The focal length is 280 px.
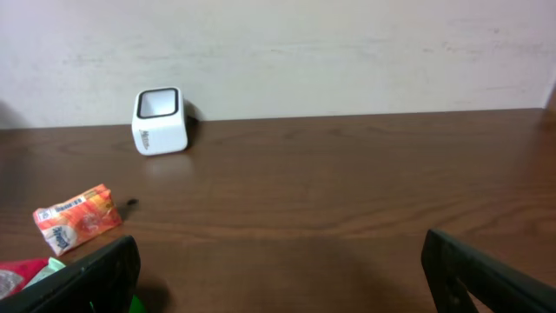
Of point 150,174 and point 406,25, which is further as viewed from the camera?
point 406,25

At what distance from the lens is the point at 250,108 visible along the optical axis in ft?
1.950

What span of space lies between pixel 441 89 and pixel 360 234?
0.405 metres

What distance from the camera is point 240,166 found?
447 millimetres

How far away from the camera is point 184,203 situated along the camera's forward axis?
37.8 cm

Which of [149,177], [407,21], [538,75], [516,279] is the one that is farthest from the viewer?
[538,75]

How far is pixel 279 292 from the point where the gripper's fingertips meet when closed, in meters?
0.187

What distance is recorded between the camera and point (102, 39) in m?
0.534

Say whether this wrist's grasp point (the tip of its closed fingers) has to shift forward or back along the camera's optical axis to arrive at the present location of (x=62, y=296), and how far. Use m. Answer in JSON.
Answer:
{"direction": "back", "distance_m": 0.032}

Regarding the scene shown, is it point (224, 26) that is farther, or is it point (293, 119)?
point (293, 119)

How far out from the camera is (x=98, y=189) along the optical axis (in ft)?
1.066

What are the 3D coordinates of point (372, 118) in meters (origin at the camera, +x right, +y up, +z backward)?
(0.197, 0.075, -0.573)

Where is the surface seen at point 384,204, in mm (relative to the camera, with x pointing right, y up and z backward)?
(136, -62, -351)

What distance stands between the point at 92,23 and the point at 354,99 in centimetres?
52.1

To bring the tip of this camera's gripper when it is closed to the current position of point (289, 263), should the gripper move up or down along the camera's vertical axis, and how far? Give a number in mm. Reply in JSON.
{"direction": "down", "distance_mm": 74}

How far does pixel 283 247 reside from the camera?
303mm

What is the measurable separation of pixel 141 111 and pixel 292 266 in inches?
14.85

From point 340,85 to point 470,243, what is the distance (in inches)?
14.27

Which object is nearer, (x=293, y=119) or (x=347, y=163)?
(x=347, y=163)

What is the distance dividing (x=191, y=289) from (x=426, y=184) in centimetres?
31.8

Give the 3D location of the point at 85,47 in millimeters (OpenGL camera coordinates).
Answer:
(-368, 209, -541)

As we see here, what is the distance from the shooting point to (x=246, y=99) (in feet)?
1.917

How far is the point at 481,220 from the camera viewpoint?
319mm

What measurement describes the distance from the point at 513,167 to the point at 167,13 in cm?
61.4

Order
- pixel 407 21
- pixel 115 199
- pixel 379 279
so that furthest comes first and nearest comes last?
pixel 407 21 → pixel 115 199 → pixel 379 279

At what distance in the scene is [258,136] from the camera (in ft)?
1.752

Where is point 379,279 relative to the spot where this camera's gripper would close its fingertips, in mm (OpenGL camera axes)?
(98, -82, -169)
